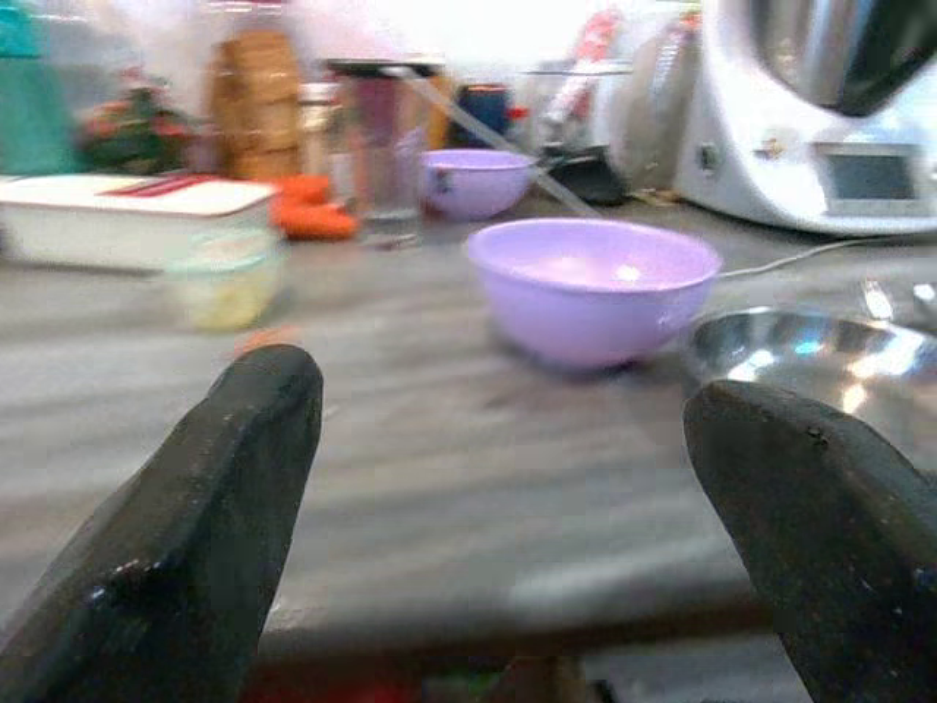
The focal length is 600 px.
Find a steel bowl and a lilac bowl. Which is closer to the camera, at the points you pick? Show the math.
Steel bowl: pixel (870, 369), depth ≈ 33.2 cm
Lilac bowl: pixel (590, 293), depth ≈ 29.9 cm
Comparison: 29.9 < 33.2
Closer: lilac bowl
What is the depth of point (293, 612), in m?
0.20
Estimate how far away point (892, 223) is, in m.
0.61
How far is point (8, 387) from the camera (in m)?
0.32
